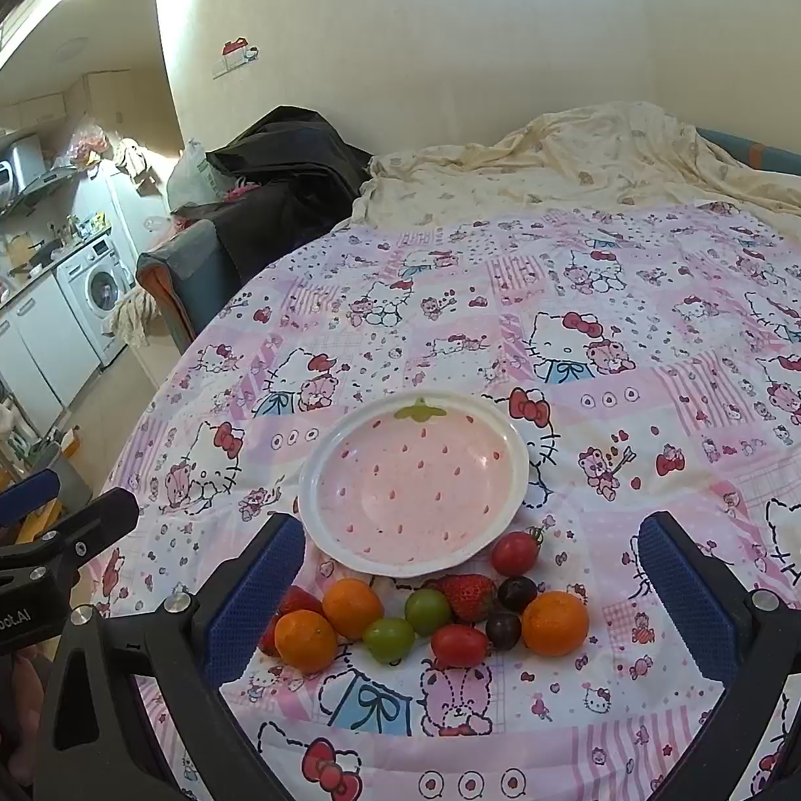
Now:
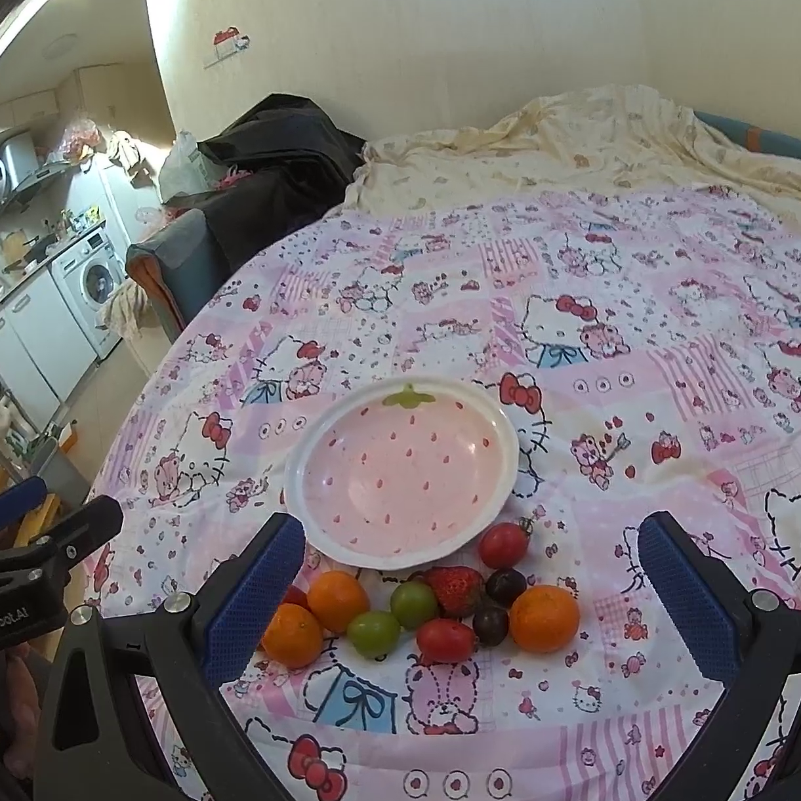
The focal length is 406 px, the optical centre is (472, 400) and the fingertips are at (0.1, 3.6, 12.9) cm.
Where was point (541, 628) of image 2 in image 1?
[551, 632]
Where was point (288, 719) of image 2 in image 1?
[303, 723]
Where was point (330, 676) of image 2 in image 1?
[345, 680]
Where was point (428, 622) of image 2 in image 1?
[441, 628]
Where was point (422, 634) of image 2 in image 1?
[436, 640]
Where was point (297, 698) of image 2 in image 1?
[312, 702]
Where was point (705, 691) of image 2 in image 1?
[710, 692]
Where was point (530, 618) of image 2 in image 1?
[541, 623]
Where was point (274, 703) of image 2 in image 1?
[289, 708]
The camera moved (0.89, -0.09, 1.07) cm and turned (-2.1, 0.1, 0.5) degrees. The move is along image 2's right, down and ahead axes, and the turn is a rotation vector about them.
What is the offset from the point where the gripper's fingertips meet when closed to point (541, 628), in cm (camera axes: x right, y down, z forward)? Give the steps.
In image 1: (551, 632)
Lens distortion: too large to triangulate
Depth ≈ 20.3 cm
Right of the camera ≈ 4.0 cm
Down from the camera ≈ 13.0 cm
From the fingertips = (right, down, depth) - fingertips = (4.0, 13.0, 20.3) - (0.1, 3.6, 12.9) = (3.9, 9.4, 7.4) cm
Between the fingers? no
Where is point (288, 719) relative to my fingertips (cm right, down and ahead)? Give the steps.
In image 1: (303, 723)
Lens distortion: too large to triangulate
Depth ≈ 16.9 cm
Right of the camera ≈ -11.2 cm
Down from the camera ≈ 19.4 cm
From the fingertips = (right, down, depth) - fingertips = (-11.2, 19.4, 16.9) - (0.1, 3.6, 12.9) = (-11.3, 15.8, 4.0) cm
Between the fingers? no
